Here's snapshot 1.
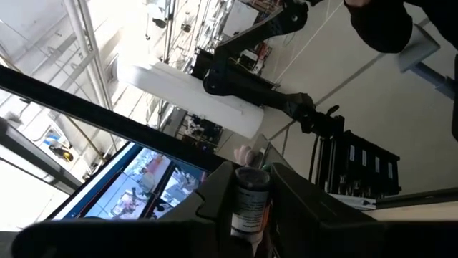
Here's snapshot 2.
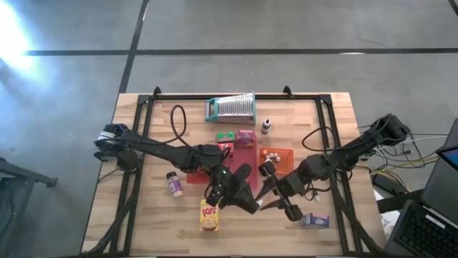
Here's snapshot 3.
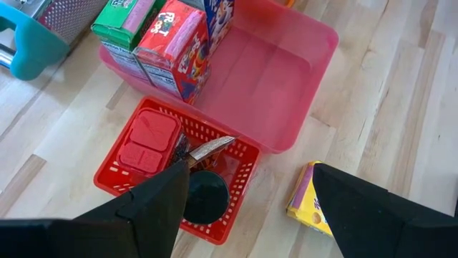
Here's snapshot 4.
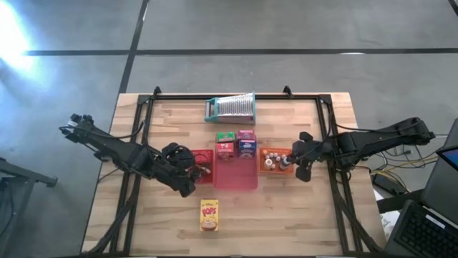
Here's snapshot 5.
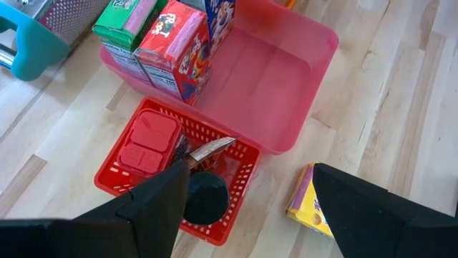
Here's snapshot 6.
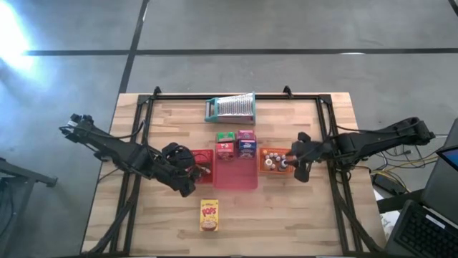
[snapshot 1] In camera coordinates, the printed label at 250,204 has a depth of 0.10 metres.
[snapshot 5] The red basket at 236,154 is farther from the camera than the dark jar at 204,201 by 0.11 metres.
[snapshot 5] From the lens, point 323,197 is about 0.10 metres away.
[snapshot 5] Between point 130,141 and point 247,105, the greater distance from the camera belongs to point 247,105.
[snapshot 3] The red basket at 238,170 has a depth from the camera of 0.30 metres.
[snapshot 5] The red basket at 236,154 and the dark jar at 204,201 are 0.12 metres apart.
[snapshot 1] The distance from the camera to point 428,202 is 0.37 metres.
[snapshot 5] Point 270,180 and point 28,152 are 0.32 metres apart.
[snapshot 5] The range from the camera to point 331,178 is 0.09 metres.
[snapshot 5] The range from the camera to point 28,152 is 0.30 metres.
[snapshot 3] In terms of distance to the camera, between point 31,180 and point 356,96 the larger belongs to point 356,96.
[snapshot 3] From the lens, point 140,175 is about 0.23 metres away.
